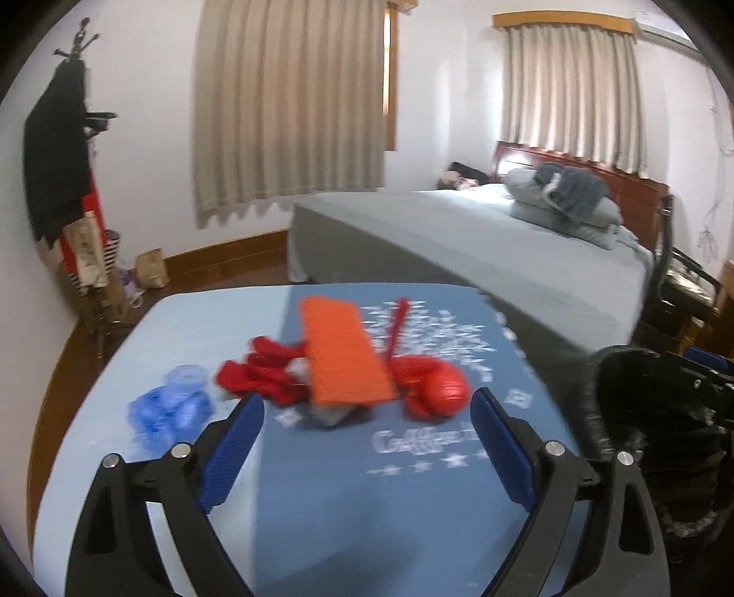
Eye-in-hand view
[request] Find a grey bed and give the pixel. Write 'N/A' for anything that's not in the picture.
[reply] 482,248
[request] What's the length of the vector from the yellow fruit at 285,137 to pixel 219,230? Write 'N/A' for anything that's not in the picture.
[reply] N/A
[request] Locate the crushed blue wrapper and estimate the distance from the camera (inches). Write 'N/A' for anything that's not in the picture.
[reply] 170,409, 7.9 inches
